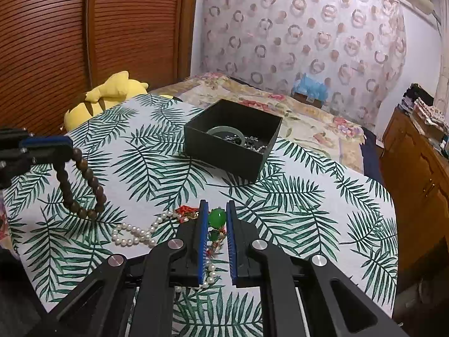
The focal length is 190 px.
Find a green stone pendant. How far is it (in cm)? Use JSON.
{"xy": [217, 218], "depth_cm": 11.2}
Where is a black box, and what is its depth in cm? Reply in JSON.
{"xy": [243, 162], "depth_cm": 27.3}
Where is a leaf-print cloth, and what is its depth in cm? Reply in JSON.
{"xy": [309, 204], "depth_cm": 26.1}
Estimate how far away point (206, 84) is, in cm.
135.6
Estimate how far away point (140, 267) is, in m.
0.07
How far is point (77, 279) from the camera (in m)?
0.15
